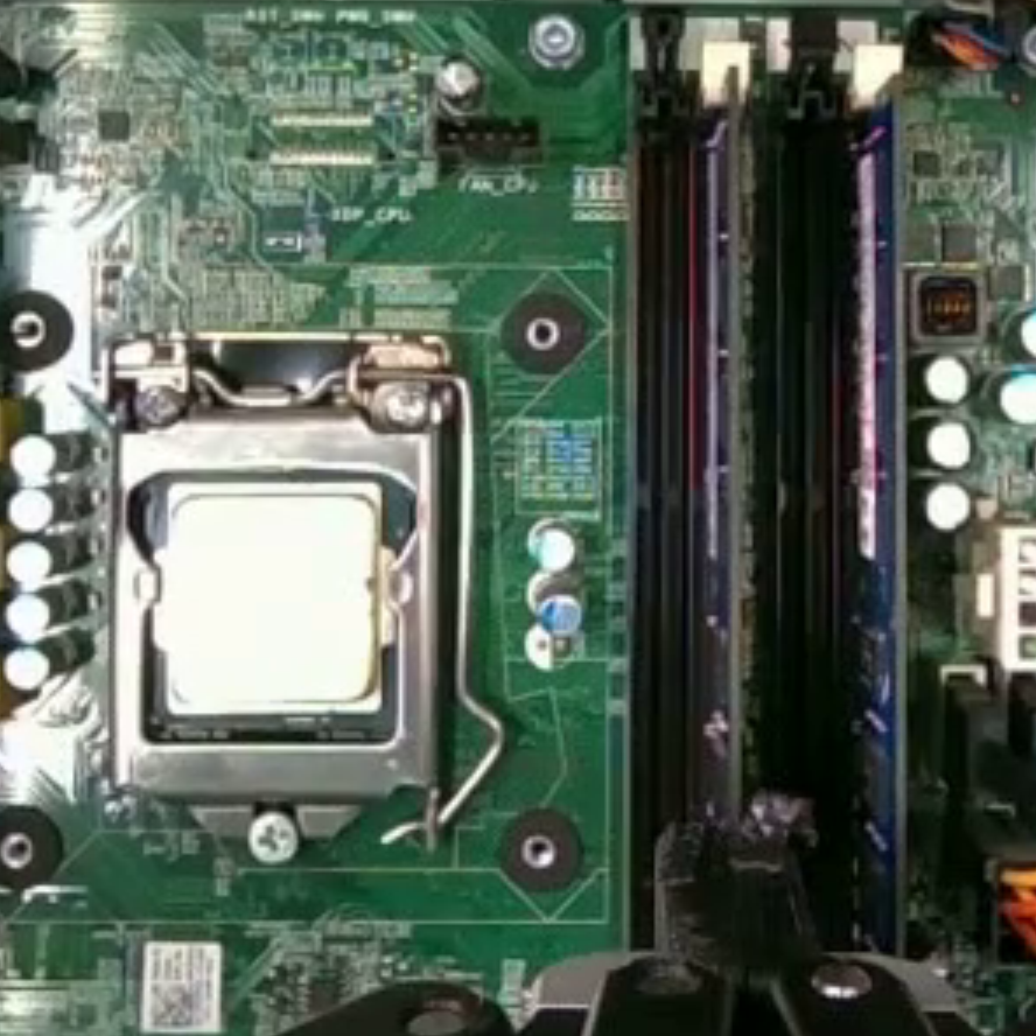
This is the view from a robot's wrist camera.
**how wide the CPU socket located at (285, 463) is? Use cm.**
approx. 4.7 cm

